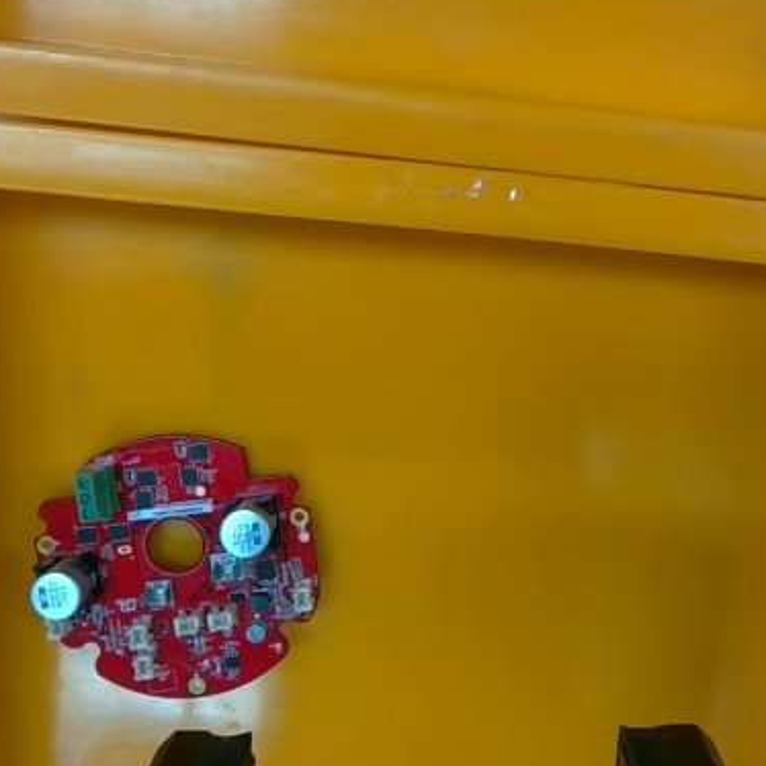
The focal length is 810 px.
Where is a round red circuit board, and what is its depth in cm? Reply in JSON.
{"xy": [173, 568], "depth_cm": 27.0}
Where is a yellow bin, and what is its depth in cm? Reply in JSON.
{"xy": [566, 439], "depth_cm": 27.6}
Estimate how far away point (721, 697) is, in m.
0.31
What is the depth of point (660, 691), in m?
0.31
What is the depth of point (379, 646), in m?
0.29
